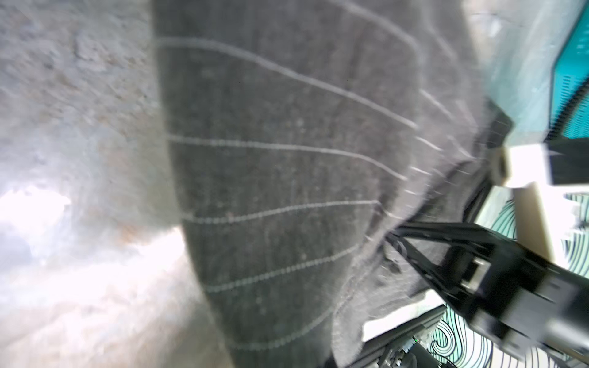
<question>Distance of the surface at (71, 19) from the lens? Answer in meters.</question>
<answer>0.063 m</answer>
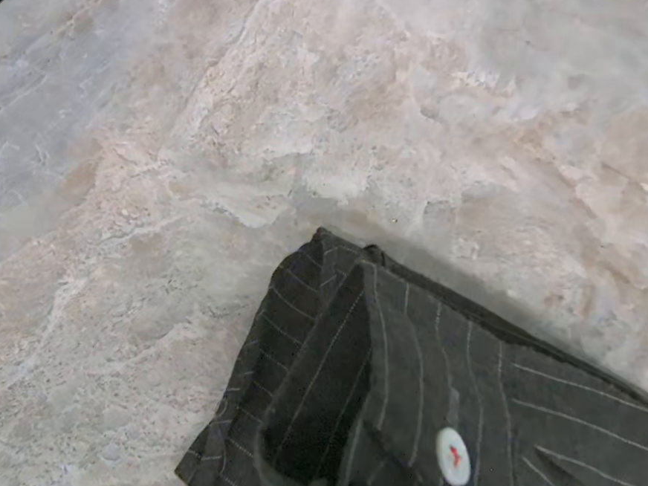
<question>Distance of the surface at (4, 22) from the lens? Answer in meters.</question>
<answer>0.279 m</answer>
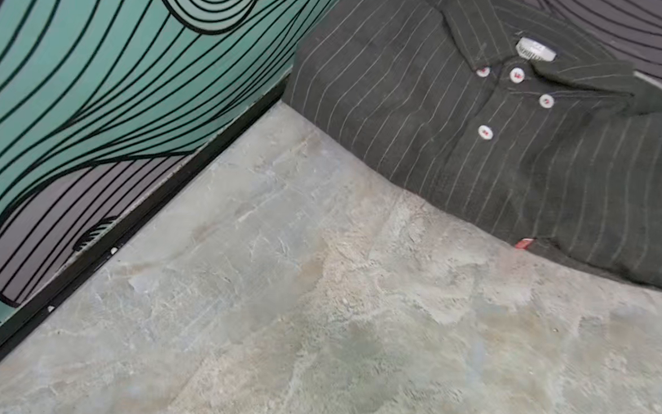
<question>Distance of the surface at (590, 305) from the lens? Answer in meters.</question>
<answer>0.237 m</answer>
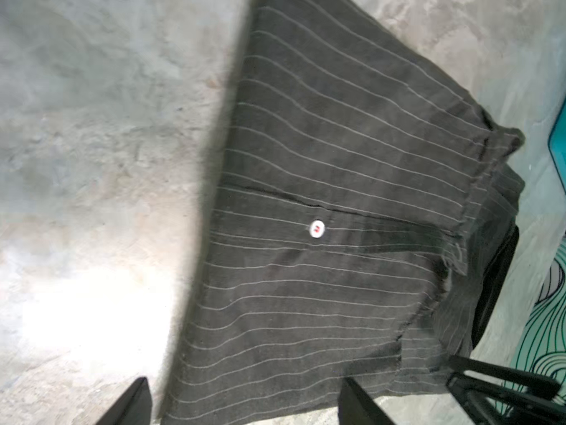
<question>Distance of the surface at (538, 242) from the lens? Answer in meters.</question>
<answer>0.592 m</answer>
